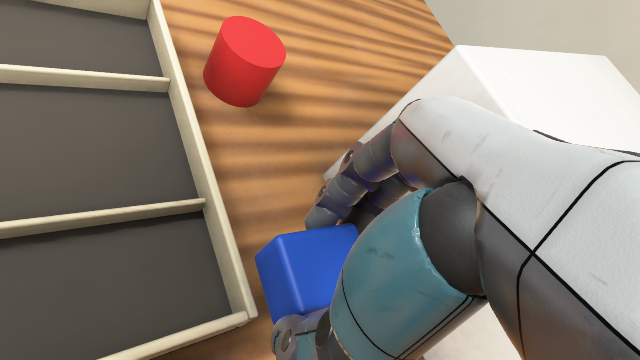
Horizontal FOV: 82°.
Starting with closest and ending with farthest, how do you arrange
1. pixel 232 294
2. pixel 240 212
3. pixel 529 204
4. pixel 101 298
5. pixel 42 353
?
1. pixel 529 204
2. pixel 42 353
3. pixel 101 298
4. pixel 232 294
5. pixel 240 212

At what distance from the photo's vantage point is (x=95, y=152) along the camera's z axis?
23.2cm

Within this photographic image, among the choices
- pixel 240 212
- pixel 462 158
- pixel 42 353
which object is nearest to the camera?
pixel 462 158

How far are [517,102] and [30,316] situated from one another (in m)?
0.28

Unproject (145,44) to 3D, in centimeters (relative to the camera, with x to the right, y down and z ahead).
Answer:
(-13.9, -10.8, 29.6)

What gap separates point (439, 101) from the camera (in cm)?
13.8

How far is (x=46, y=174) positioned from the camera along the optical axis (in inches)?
8.30

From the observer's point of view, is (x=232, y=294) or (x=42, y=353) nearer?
(x=42, y=353)

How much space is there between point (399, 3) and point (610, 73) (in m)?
0.34

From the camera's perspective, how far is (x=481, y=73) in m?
0.22

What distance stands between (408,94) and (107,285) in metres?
0.21

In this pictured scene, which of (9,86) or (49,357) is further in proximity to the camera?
(9,86)

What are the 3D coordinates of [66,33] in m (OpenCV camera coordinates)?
(-0.179, -0.104, 0.263)

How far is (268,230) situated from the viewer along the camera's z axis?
0.913ft

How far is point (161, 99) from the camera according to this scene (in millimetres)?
277

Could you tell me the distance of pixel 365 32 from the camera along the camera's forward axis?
20.60 inches

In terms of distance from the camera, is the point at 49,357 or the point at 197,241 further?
the point at 197,241

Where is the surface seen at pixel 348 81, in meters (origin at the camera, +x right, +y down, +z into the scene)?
(0.034, -0.116, 0.437)

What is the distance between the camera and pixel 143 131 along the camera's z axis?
0.26 m

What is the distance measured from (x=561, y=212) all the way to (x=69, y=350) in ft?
0.69

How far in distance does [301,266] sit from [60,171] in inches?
5.92

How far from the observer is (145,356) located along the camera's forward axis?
17.3cm

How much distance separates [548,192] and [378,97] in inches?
15.46
